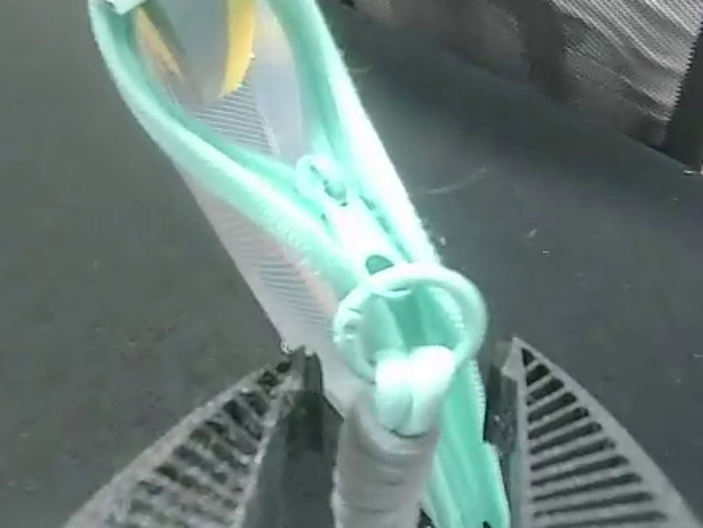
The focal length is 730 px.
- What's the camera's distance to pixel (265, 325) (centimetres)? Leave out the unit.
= 34.8
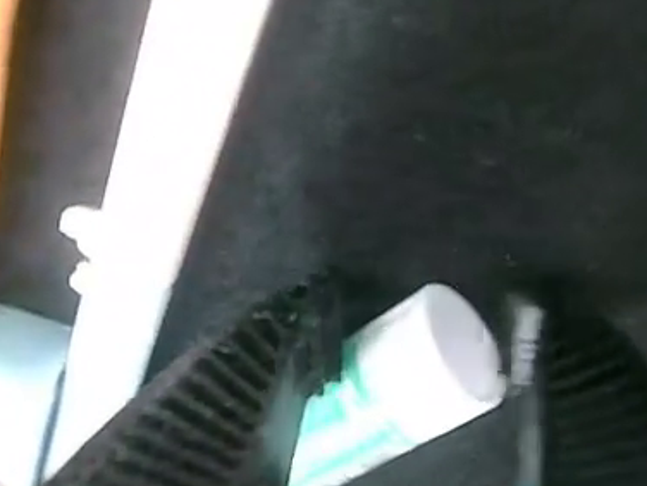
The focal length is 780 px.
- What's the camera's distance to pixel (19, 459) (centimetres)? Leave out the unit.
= 13.6
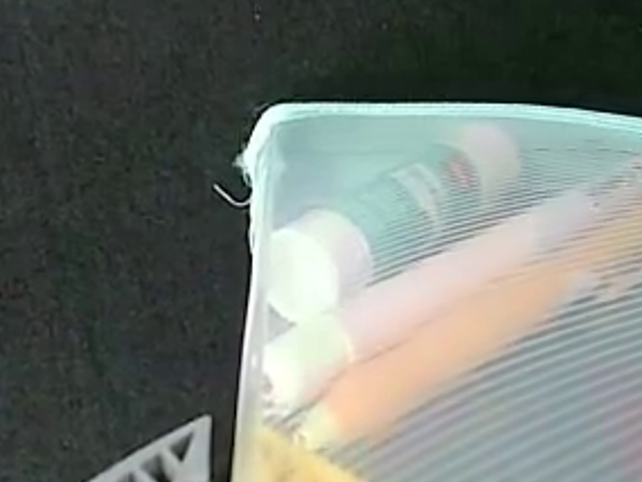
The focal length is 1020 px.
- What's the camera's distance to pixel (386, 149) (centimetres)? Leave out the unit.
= 22.0
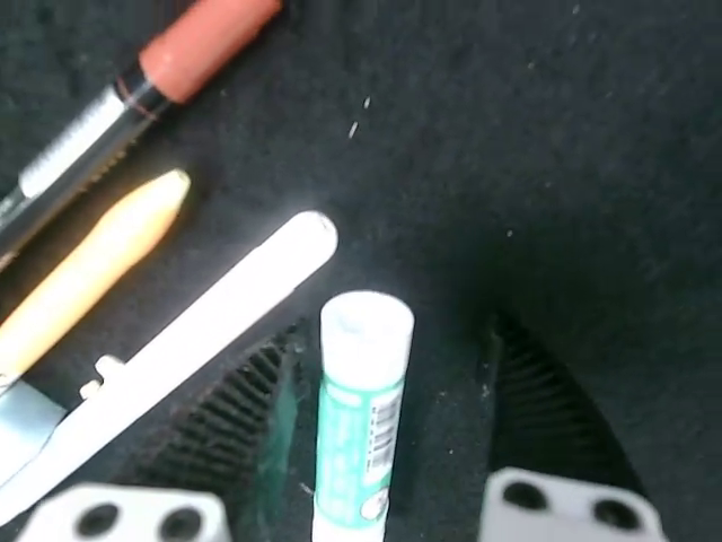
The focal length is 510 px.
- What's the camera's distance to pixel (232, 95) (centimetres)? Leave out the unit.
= 10.2
